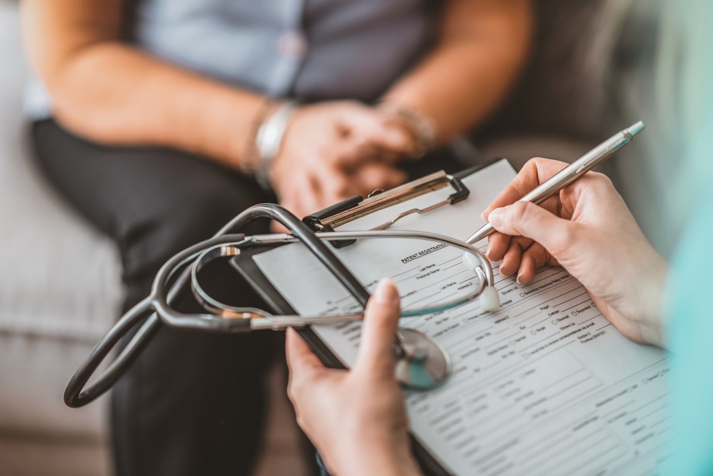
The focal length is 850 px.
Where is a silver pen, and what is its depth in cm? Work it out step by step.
Position in the image: (571, 173)
Opposite edges: (465, 241), (643, 125)
Size in the image = sqrt((643 - 465)**2 + (241 - 125)**2) = 212 px
Physical size ~ 14.9 cm
Depth = focal length * physical size / size in the image = 850 * 14.9 / 212 = 59.7 cm
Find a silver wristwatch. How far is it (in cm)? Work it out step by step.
Position in the image: (271, 140)
Opposite edges: (258, 183), (285, 101)
Size in the image = sqrt((285 - 258)**2 + (183 - 101)**2) = 86 px
Physical size ~ 9.1 cm
Depth = focal length * physical size / size in the image = 850 * 9.1 / 86 = 89.9 cm
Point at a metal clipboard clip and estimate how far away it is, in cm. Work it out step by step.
Position in the image: (386, 202)
Opposite edges: (306, 224), (462, 183)
Size in the image = sqrt((462 - 306)**2 + (224 - 183)**2) = 161 px
Physical size ~ 11.6 cm
Depth = focal length * physical size / size in the image = 850 * 11.6 / 161 = 61.2 cm
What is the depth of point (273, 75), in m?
0.940
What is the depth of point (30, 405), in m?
0.853
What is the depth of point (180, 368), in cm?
77.9
